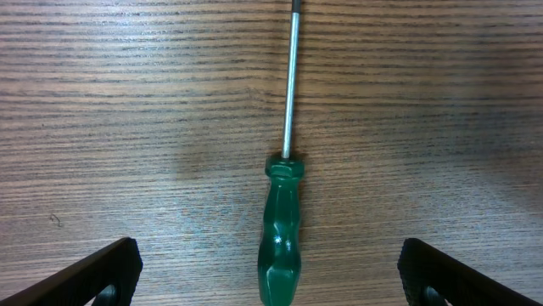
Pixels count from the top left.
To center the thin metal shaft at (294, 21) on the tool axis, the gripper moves 0.009 m right and 0.071 m up.
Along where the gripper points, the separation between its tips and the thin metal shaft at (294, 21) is 0.037 m.
